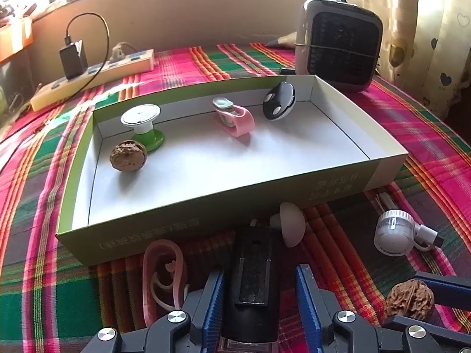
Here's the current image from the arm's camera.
The distance from the camera to the black boxy gadget at pixel [252, 284] is 0.104 metres.
The span of the pale dome at pixel [291, 224] from edge to edge is 0.021 metres.
Of the pink clip at pixel [232, 119] and the pale dome at pixel [291, 224], the one sitting further away is the pink clip.
Checking the green-footed white spool at pixel [142, 123] against the shallow cardboard tray at pixel [221, 210], the farther from the camera turns out to be the green-footed white spool.
